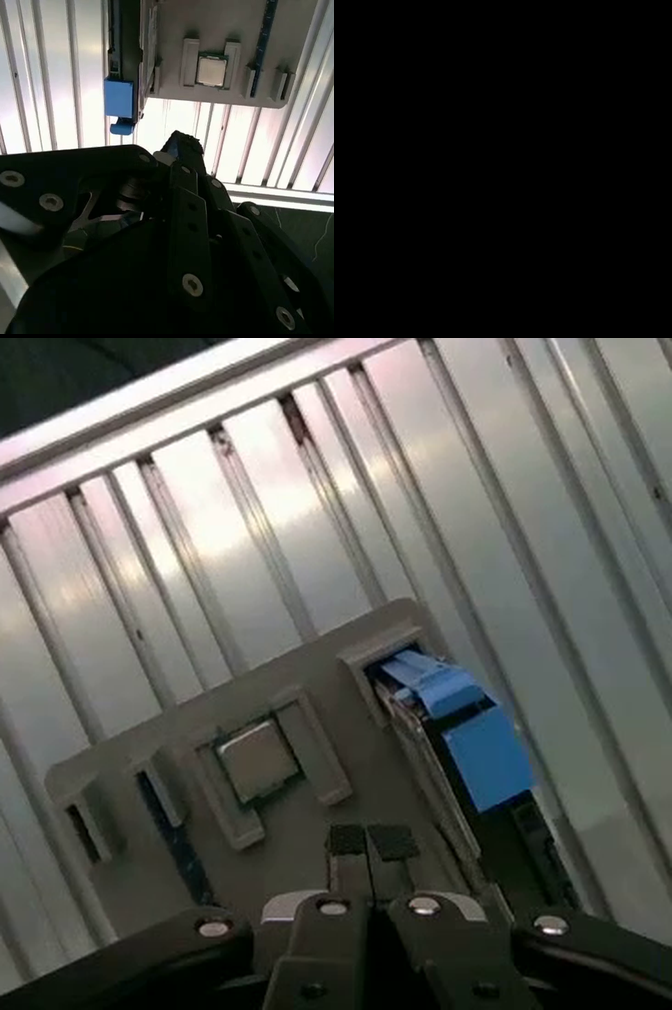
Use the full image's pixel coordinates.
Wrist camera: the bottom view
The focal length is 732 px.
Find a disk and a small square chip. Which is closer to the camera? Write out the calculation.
Disk: pixel (470, 750), depth: about 21.7 cm
Small square chip: pixel (259, 762), depth: about 35.6 cm
Comparison: 21.7 < 35.6
Answer: disk
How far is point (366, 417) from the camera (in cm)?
38.2
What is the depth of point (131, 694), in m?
0.373
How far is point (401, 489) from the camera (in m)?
0.382
